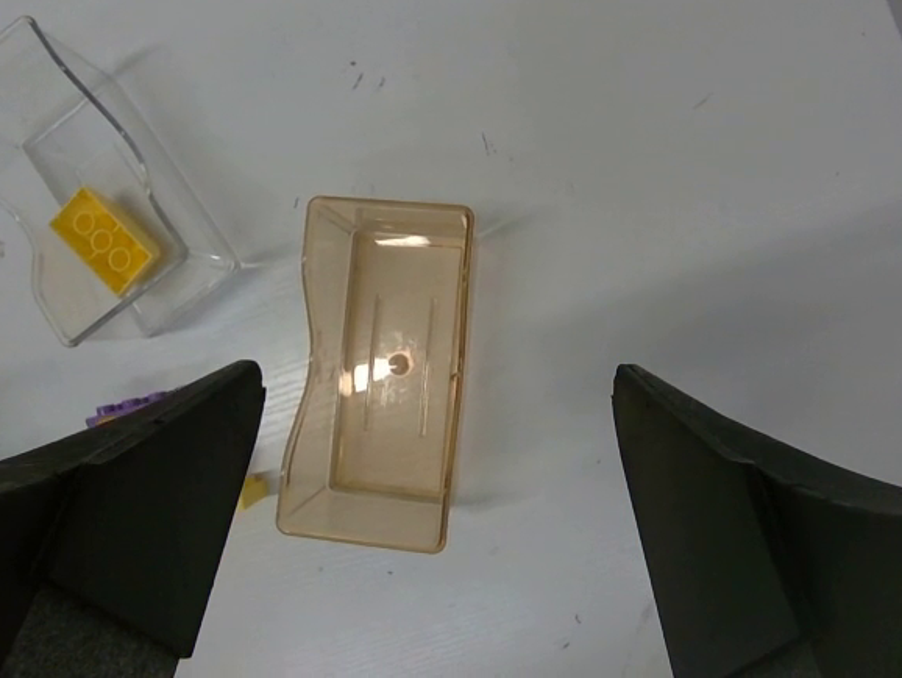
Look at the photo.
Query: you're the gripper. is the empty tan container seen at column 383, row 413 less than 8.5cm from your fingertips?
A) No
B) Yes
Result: A) No
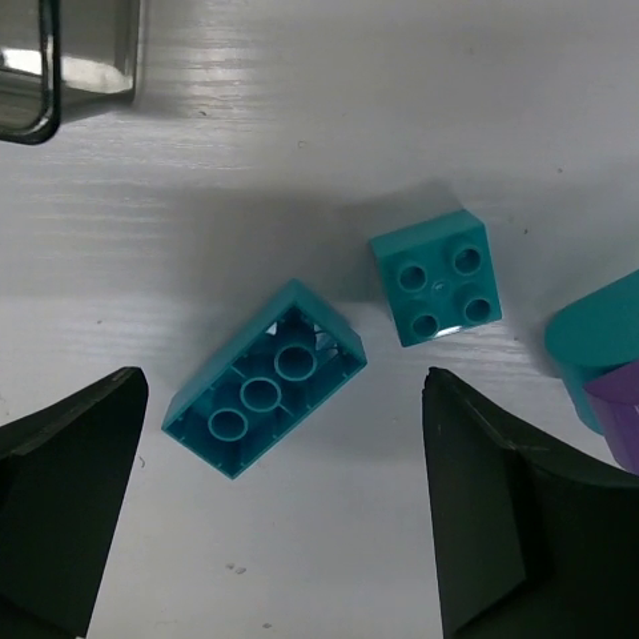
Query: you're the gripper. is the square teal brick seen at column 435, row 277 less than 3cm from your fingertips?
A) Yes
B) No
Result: B) No
